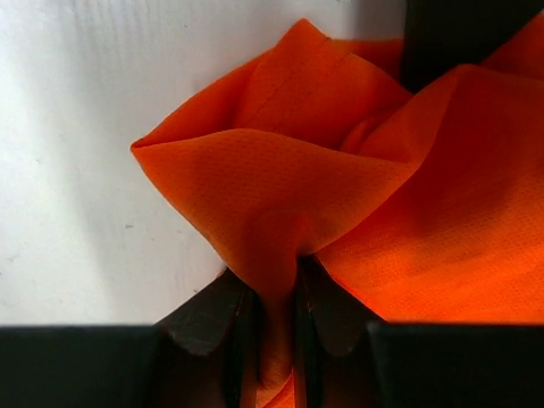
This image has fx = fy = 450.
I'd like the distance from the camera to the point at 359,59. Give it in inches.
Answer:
4.6 in.
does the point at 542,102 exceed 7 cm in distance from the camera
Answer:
Yep.
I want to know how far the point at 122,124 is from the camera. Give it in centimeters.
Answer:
13.7 cm.
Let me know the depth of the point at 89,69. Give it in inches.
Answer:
5.0 in.
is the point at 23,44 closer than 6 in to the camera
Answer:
Yep.
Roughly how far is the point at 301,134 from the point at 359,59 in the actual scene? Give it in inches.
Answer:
1.0 in.
